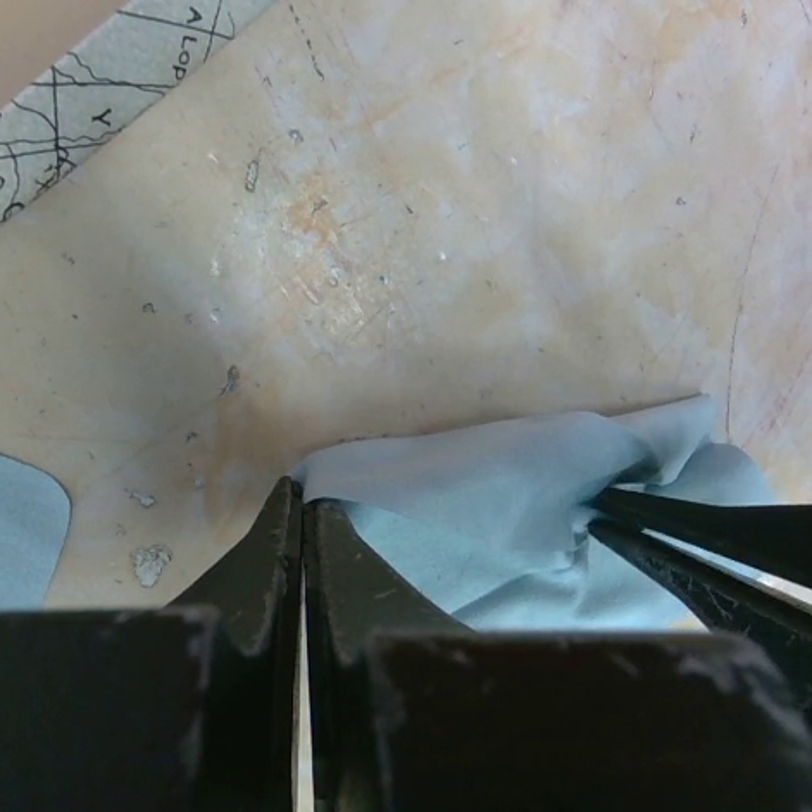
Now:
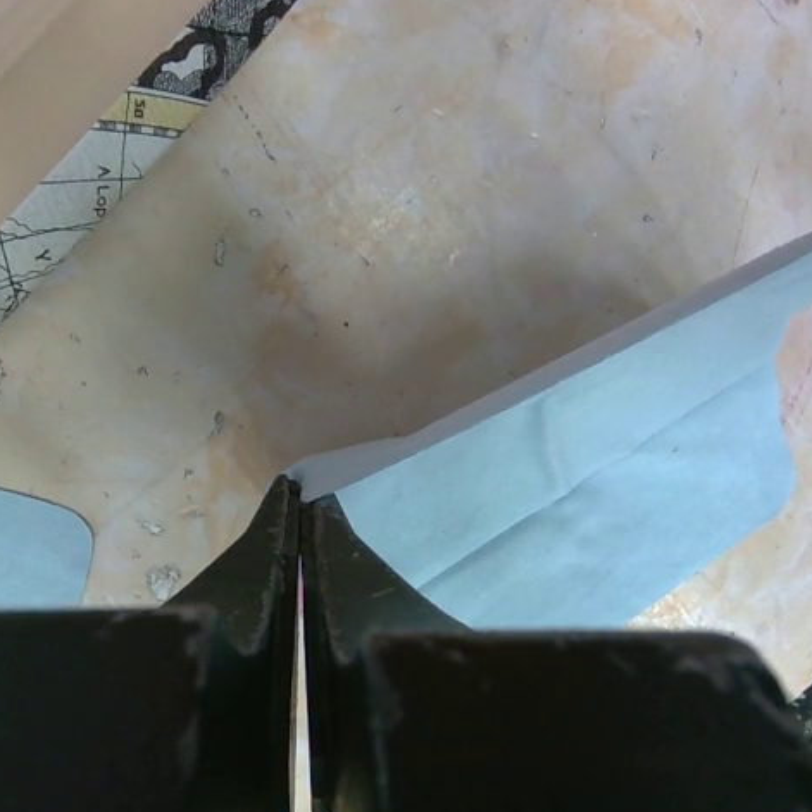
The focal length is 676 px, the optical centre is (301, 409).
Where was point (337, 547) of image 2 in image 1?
on the gripper
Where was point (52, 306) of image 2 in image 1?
[43, 214]
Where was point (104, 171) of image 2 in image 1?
[195, 16]
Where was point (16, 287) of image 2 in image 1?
[61, 154]
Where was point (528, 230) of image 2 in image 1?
[572, 197]
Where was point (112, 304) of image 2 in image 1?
[119, 221]
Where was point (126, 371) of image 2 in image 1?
[129, 306]
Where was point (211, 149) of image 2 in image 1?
[253, 50]
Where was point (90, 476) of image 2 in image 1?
[73, 432]
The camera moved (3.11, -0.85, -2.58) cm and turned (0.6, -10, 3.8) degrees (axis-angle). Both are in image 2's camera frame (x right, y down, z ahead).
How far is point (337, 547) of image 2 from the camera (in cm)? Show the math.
Match in image 1: it moves with the camera, so can't triangulate
Estimated depth ≈ 10.2 cm
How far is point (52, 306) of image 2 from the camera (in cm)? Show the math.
Match in image 1: (43, 214)
Lens distortion: small
Without the rotation = (43, 214) rotated by (-0.6, 10, -3.8) degrees = (160, 244)
Disparity in x = 160 − 52 = 108 px
Pixels from centre = 160 − 301 = -141 px
Depth = (focal length × move right − pixels from centre × move ahead) ÷ disparity = (676 × 3.11 − (-141) × (-2.58)) ÷ 108 = (2102.36 − 363.78) ÷ 108 = 1738.58 ÷ 108 = 16.1 cm
